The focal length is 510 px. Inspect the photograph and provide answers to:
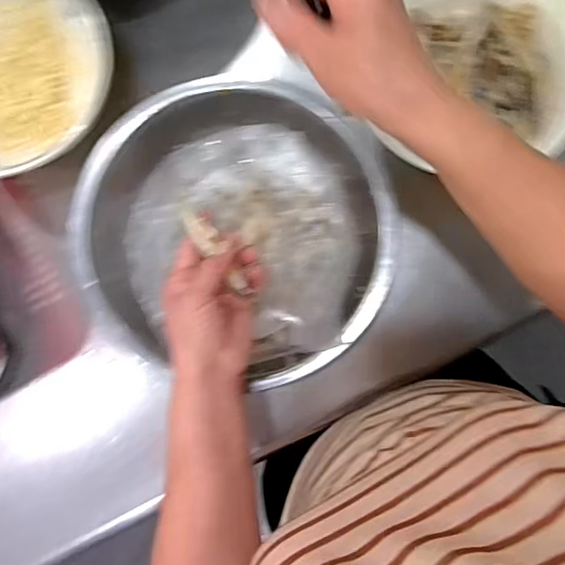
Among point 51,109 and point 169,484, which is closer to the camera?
point 169,484

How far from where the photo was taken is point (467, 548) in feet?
0.789

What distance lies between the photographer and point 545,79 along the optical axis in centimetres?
47.6

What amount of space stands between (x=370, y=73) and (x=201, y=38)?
37.3cm

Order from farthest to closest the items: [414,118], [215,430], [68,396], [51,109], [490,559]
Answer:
[68,396] → [51,109] → [215,430] → [414,118] → [490,559]

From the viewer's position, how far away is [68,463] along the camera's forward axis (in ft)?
2.458

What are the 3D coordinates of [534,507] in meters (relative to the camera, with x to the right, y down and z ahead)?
(0.125, 0.111, 0.241)

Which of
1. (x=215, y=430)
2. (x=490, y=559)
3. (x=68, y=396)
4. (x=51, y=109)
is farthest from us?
(x=68, y=396)

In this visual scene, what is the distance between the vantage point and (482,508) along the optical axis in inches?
10.06

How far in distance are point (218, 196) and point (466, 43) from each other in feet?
0.940

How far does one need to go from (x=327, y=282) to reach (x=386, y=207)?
0.301 ft

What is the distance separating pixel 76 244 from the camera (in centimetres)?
51.7

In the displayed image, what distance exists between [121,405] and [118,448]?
0.200ft

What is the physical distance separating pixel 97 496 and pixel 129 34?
601mm

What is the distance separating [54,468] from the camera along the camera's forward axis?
0.740 metres

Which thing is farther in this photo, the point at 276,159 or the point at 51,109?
the point at 51,109

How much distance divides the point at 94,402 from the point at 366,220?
0.498 m

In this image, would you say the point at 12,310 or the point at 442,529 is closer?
the point at 442,529

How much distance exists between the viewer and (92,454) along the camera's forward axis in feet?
2.516

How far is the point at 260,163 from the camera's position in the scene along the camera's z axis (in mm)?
522

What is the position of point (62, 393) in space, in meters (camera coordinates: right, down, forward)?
(-0.298, 0.155, 0.759)

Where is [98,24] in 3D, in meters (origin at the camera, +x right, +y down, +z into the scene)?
(-0.170, -0.245, 0.508)

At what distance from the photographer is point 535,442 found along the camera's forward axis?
0.895 ft
